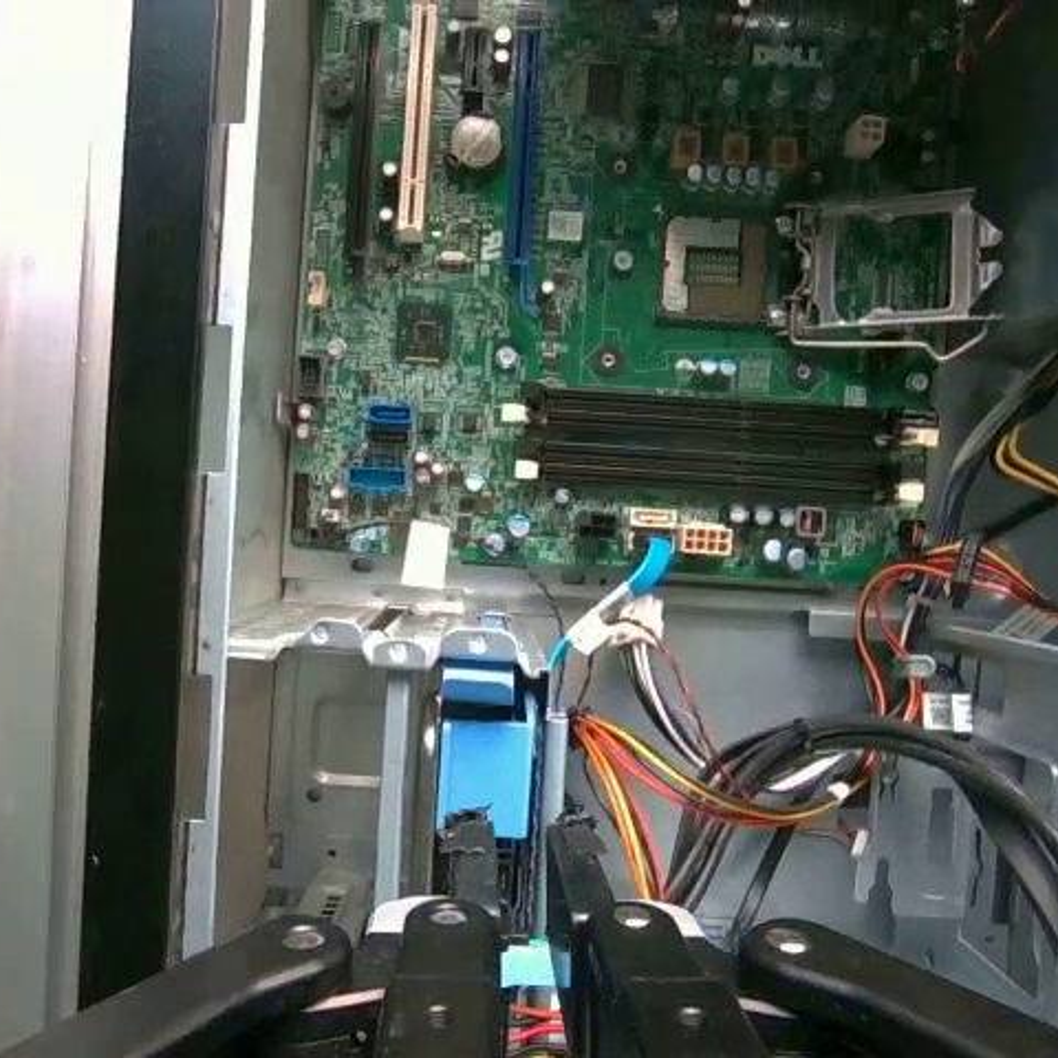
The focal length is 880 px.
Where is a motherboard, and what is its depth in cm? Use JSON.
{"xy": [618, 307], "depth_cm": 33.9}
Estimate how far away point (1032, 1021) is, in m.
0.09
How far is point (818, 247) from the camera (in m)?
0.33
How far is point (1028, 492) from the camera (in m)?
0.34
